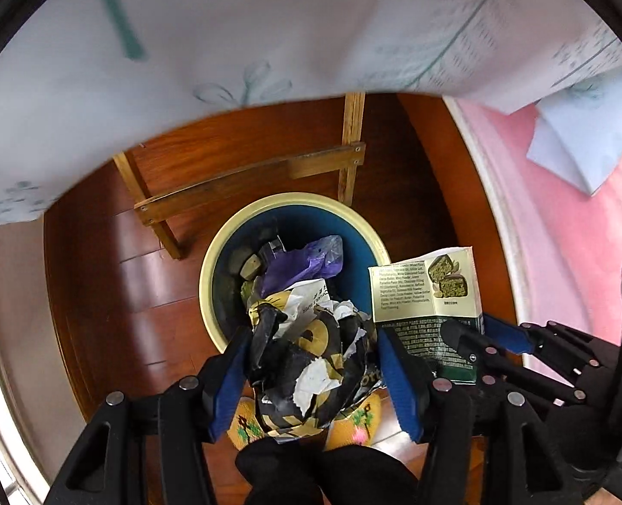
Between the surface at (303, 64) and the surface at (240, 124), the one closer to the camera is the surface at (303, 64).
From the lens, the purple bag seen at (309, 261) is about 15.0 in away.
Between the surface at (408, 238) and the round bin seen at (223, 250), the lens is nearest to the round bin seen at (223, 250).
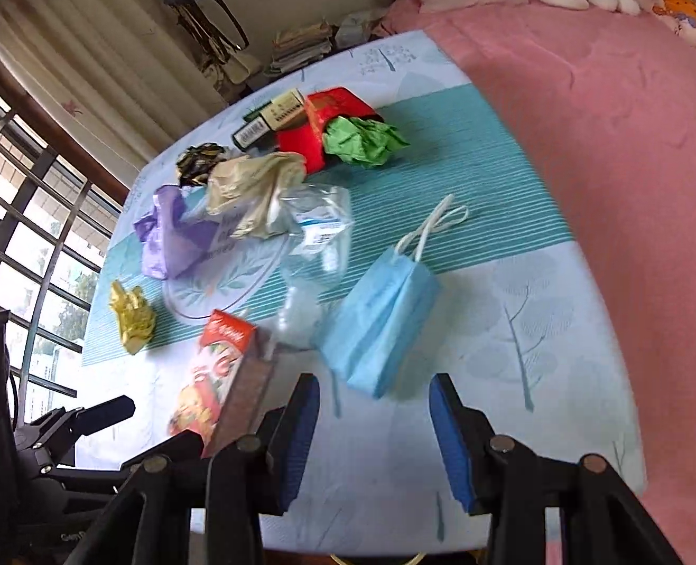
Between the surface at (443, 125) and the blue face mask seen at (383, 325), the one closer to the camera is the blue face mask seen at (383, 325).
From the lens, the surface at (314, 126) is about 11.5 in away.
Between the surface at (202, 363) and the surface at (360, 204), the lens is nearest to the surface at (202, 363).
